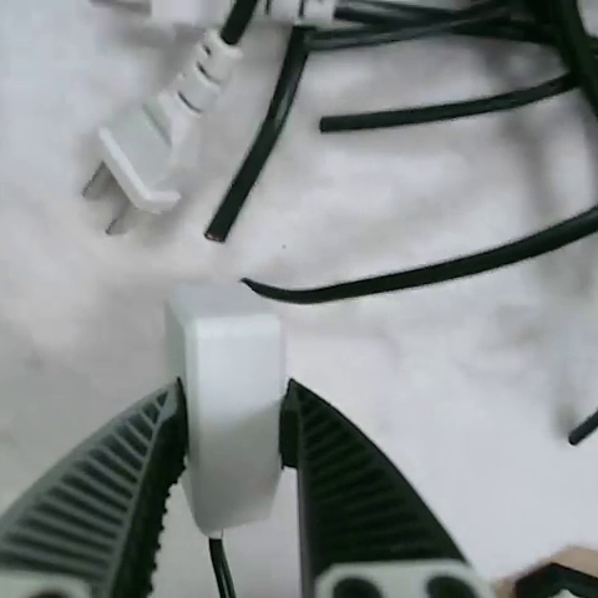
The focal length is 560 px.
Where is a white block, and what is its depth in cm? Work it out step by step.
Location: (229, 350)
Opposite edges: (187, 410), (281, 403)
Span in the image = sqrt((281 - 187)**2 + (410 - 403)**2) = 94 px
Physical span ~ 1.9 cm
Depth = focal length * physical span / span in the image = 560 * 1.9 / 94 = 11.3 cm
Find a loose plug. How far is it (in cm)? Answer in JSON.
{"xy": [146, 157], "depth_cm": 13.5}
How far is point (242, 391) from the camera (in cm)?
11.2
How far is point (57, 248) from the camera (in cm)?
15.4
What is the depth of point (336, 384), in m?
0.159
